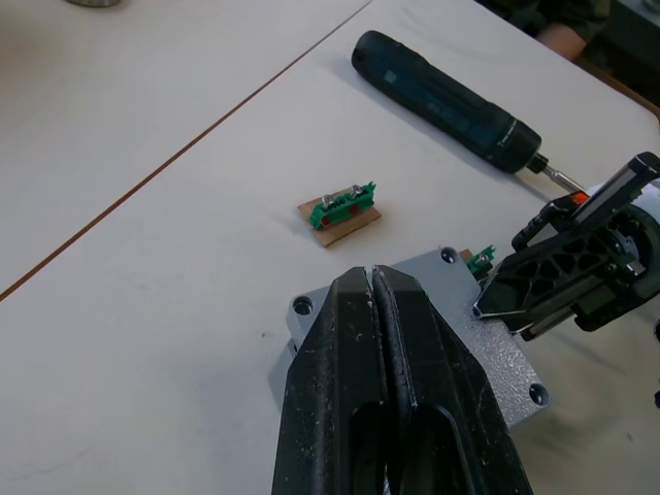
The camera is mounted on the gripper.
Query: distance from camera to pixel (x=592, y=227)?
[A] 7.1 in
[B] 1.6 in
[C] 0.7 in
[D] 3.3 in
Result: [A]
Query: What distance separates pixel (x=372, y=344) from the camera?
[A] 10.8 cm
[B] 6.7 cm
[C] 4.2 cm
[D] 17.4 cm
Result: [B]
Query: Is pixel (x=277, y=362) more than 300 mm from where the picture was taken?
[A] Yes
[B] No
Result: [B]
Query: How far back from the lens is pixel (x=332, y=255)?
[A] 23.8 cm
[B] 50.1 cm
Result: [A]
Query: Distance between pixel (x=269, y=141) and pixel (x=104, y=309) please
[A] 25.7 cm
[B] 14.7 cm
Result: [B]
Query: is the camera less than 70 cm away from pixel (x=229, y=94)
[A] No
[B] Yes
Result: [B]
